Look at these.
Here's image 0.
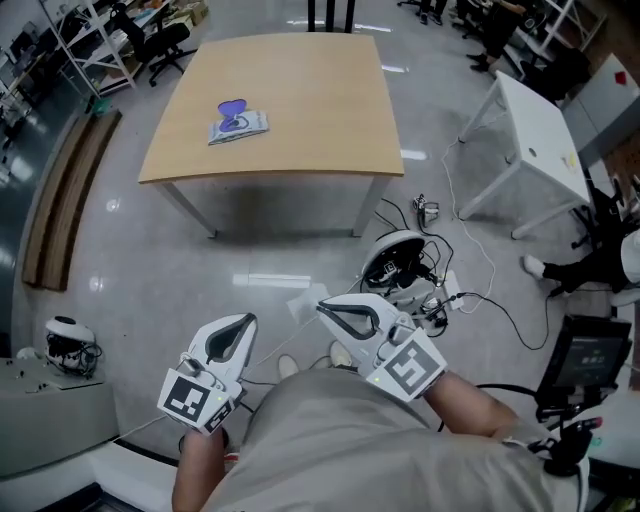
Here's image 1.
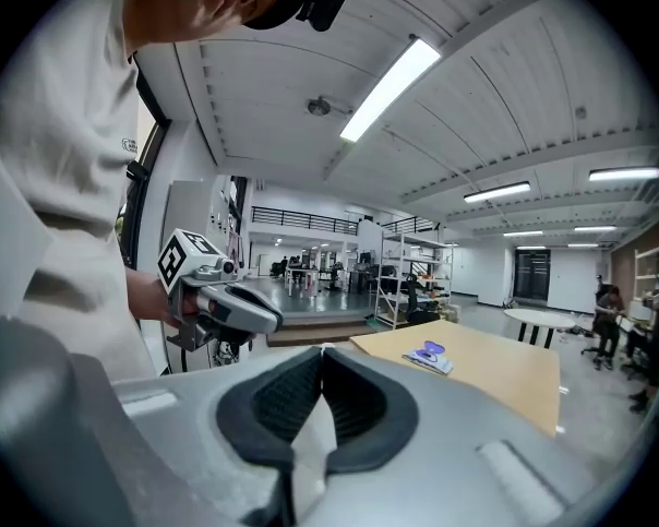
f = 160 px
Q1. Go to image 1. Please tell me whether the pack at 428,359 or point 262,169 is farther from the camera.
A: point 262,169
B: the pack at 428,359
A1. A

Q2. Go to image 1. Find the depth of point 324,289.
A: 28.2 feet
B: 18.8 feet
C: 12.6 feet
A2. B

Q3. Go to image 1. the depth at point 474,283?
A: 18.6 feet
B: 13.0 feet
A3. A

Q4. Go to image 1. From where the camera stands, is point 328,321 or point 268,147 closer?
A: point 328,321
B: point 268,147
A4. B

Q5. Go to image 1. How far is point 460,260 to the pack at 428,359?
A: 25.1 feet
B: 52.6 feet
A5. A

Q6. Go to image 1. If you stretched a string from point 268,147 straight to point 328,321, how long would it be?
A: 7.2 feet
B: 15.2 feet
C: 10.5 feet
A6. C

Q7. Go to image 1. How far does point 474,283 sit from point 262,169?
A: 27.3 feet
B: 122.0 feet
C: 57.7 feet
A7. A

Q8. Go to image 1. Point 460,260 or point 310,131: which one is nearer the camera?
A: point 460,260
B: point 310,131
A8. B

